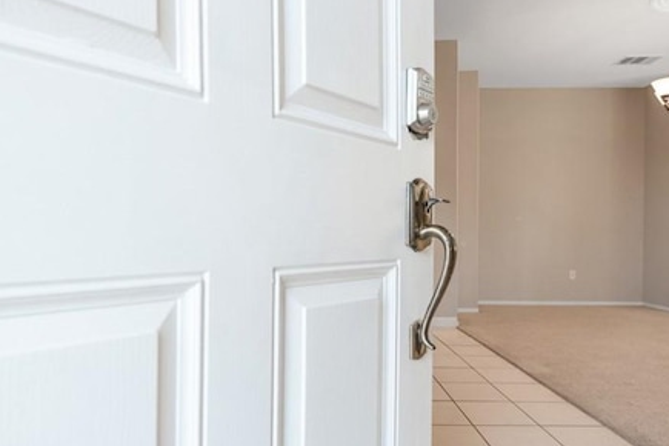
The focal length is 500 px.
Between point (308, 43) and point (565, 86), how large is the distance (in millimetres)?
6816

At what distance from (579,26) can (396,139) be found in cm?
479

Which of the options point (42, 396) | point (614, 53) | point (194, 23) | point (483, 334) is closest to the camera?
point (42, 396)

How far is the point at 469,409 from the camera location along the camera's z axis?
2.50 m

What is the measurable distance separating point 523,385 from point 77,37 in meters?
3.07

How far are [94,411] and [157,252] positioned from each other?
0.40 feet

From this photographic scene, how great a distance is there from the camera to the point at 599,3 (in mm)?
4182

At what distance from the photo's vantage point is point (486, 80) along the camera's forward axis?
6.26 meters

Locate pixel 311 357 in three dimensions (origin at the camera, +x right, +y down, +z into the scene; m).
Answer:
(-0.03, 0.14, 0.53)

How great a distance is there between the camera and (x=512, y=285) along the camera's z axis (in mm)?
6575

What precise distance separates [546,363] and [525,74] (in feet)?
12.5

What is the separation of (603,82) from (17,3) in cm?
709

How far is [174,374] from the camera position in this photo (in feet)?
1.31

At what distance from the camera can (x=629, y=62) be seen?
5.60 m

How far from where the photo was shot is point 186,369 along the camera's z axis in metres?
0.41

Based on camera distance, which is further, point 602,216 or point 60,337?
point 602,216

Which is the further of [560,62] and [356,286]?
[560,62]

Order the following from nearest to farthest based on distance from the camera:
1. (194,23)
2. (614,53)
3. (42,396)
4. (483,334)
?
(42,396), (194,23), (483,334), (614,53)

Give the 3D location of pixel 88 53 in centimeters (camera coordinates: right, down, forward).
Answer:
(-17, -12, 35)

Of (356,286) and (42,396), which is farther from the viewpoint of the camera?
(356,286)

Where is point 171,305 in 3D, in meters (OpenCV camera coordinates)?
(-0.13, 0.07, 0.40)

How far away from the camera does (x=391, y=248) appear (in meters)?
0.65

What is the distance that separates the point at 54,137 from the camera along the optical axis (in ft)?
1.06
